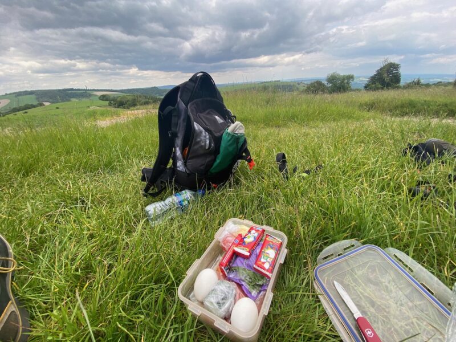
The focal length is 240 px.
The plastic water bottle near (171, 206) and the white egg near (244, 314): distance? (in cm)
39
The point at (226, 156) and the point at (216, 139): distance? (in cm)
6
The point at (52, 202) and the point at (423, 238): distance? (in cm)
99
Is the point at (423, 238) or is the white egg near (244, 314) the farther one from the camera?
point at (423, 238)
